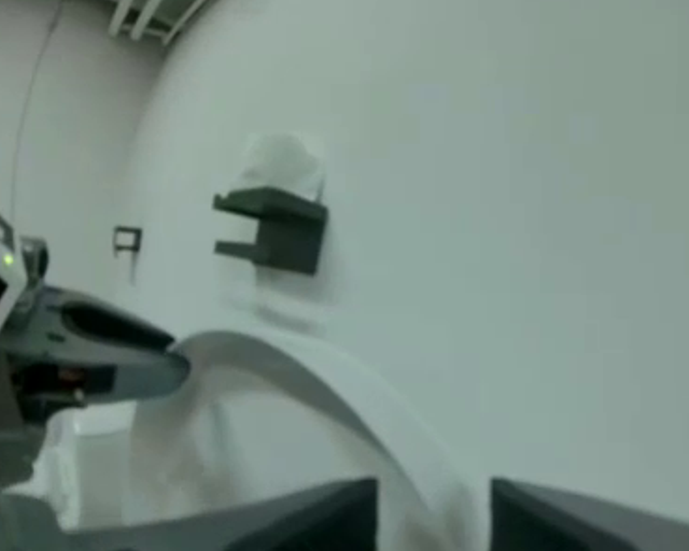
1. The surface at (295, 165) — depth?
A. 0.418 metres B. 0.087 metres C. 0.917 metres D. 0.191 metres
A.
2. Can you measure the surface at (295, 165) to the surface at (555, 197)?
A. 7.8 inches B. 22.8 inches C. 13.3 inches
C.
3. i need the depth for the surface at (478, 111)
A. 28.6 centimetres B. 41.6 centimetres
A.
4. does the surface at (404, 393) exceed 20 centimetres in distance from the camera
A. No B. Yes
B.
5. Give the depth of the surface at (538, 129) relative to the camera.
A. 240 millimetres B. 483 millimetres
A.
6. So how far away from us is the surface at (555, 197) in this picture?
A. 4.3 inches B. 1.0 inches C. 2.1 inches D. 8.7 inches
D.
